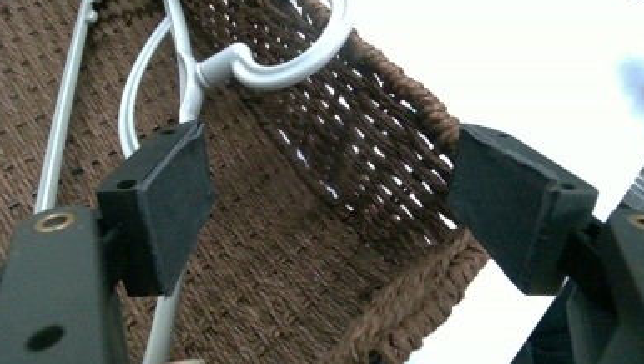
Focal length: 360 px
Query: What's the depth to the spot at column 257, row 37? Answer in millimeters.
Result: 211 mm
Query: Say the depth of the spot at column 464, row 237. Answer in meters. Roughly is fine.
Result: 0.14 m
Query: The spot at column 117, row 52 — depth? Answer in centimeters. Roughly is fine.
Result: 27 cm
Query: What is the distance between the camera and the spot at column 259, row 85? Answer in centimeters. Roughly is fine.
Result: 16 cm
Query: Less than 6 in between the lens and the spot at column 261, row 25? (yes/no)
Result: no
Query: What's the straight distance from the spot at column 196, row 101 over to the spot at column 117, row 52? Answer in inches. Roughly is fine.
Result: 6 in
